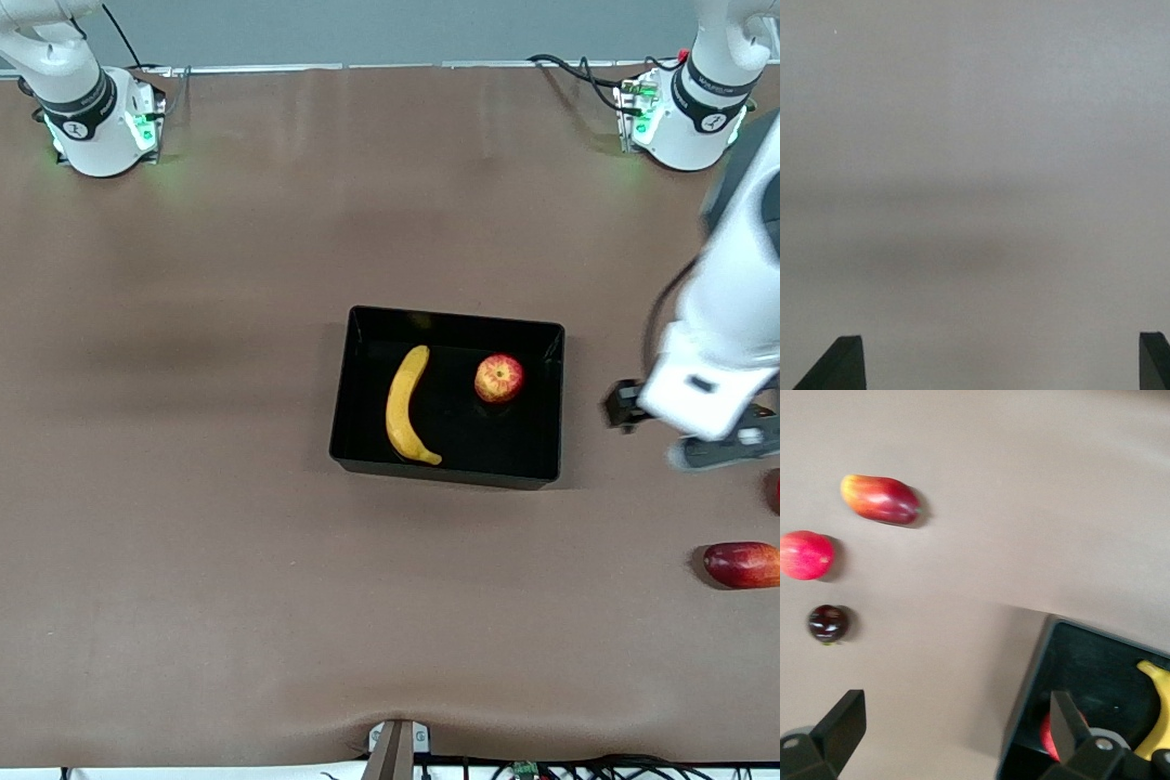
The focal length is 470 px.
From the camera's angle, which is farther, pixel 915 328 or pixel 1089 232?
pixel 915 328

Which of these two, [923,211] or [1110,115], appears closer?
[1110,115]

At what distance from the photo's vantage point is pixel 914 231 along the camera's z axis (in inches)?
26.80

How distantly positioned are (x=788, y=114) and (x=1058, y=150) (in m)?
0.38

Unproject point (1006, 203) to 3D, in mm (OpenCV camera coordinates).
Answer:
(45, 11, 652)

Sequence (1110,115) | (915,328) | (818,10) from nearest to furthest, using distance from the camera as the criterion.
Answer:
1. (1110,115)
2. (818,10)
3. (915,328)

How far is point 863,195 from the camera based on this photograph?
0.68 meters

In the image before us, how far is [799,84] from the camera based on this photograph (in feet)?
2.20

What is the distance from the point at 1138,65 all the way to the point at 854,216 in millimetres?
447

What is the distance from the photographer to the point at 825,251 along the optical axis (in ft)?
2.32

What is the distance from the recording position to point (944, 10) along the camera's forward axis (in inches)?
24.39

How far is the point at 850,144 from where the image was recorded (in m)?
0.67

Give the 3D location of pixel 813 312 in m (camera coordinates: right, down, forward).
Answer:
(-0.235, 0.171, 0.728)

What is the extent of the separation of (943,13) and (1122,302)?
468 millimetres

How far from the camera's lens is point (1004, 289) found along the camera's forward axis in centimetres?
67.4

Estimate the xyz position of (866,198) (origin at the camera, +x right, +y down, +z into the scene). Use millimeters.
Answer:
(-151, 4, 684)

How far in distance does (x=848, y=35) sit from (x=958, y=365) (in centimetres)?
49.3

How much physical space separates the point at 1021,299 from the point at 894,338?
199mm

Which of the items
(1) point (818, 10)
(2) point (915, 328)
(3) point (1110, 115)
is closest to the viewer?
(3) point (1110, 115)

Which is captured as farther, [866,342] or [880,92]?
[866,342]

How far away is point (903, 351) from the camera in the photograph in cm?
71.6

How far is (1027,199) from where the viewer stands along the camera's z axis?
25.42 inches

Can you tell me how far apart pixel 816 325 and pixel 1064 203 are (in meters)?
0.41
